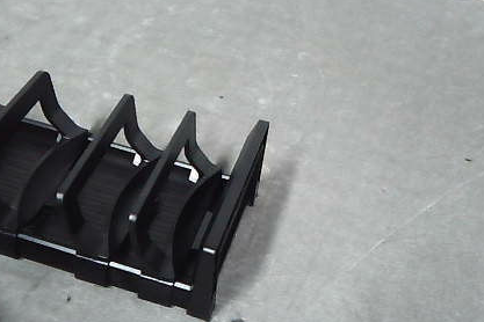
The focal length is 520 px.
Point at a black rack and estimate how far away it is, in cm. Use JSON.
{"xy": [138, 220], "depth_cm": 30.2}
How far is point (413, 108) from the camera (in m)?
0.495
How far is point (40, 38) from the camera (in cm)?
52.1
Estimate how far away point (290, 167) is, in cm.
43.7
